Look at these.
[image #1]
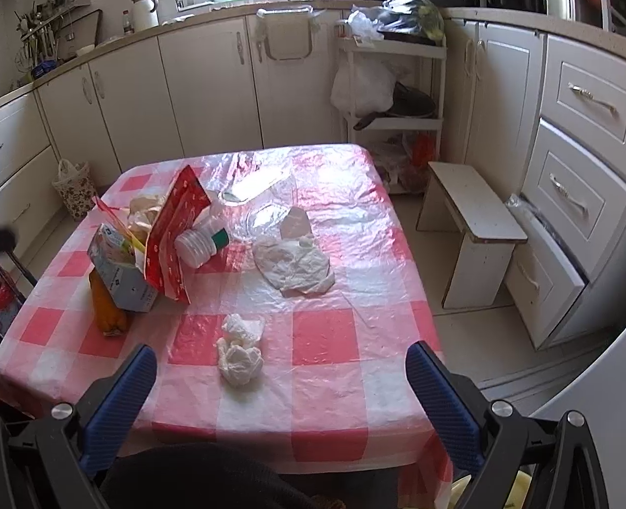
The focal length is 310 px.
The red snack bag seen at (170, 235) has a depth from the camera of 28.9 centimetres.
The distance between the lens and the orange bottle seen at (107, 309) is 24.7 centimetres.
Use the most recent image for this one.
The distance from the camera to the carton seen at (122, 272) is 24.1 centimetres.
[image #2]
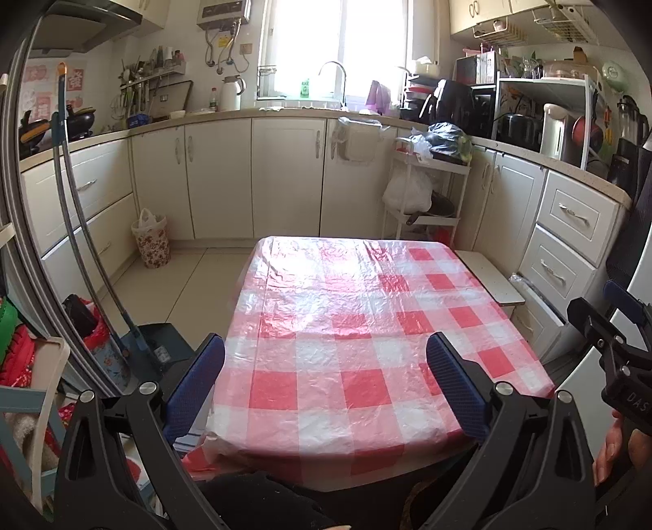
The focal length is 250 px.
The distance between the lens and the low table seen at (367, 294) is 44.4 centimetres.
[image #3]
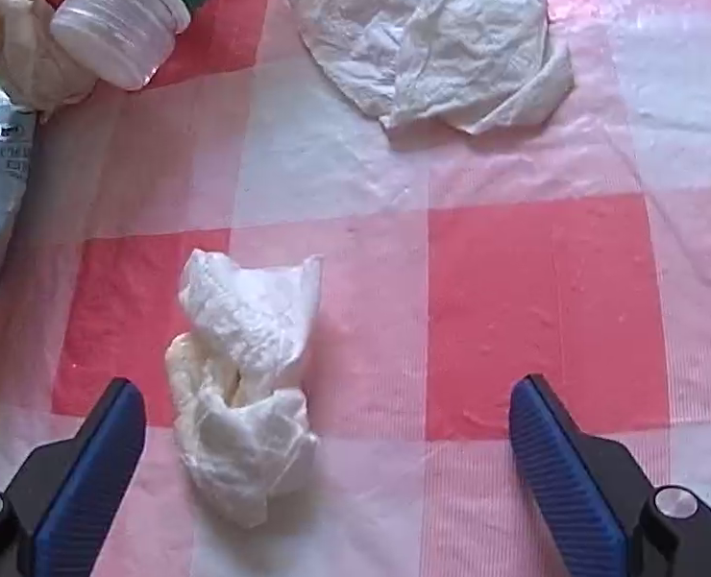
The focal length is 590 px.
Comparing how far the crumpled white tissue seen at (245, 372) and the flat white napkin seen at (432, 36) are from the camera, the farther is the flat white napkin.
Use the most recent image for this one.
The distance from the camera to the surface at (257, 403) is 12.1 centimetres.
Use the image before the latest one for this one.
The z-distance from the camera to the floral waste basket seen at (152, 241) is 110.2 centimetres.
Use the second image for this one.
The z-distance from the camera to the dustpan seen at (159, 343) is 75.2 centimetres.
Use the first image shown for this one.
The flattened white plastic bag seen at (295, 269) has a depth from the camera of 30.4 centimetres.
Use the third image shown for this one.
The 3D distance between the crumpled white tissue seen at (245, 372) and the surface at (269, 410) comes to 1.0 centimetres.
